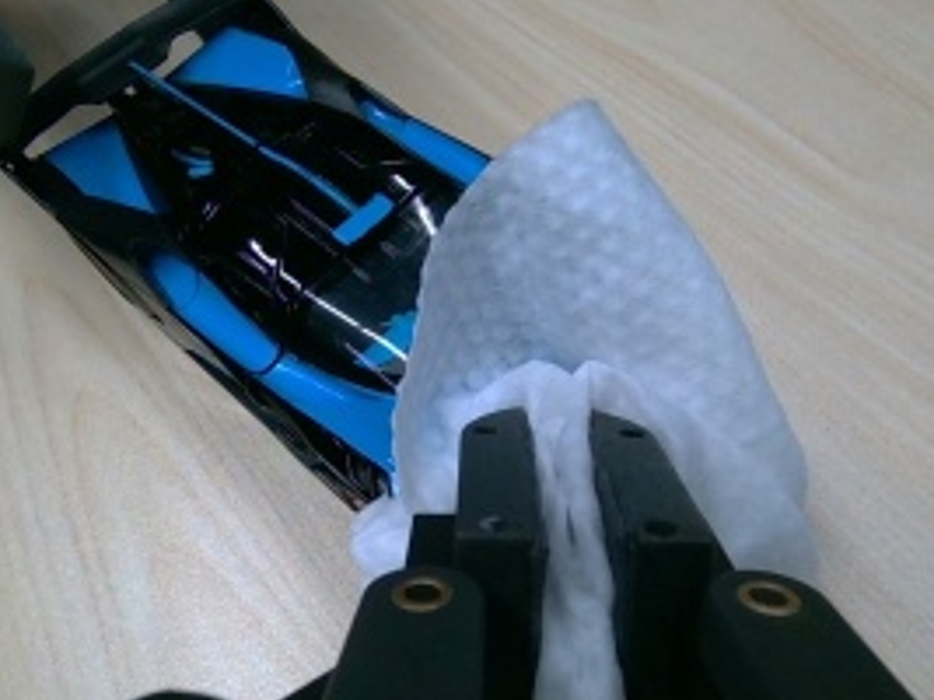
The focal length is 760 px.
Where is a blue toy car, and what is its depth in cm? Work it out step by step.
Location: (250, 197)
Edge pixels: (169, 335), (387, 103)
Size in the image = √((387 − 169)² + (335 − 103)²) = 318 px
Actual size ≈ 6.3 cm
Distance from the camera = focal length × actual size ÷ size in the image = 760 × 6.3 ÷ 318 = 15.1 cm
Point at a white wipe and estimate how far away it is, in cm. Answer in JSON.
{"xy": [575, 306], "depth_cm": 9.3}
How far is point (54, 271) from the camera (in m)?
0.18
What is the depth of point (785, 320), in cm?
14.6
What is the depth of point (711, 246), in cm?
15.7
